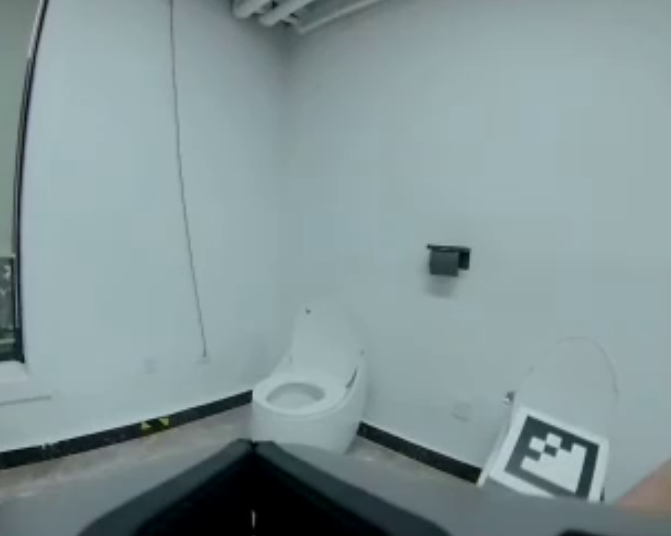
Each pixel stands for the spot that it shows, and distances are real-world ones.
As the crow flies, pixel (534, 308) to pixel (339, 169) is 123cm.
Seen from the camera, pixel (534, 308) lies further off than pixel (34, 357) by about 42cm.
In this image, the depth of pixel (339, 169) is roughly 195cm.
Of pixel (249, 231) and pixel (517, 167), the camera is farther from pixel (249, 231).
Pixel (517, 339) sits 146cm from the camera.
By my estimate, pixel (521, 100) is 142cm from the camera.
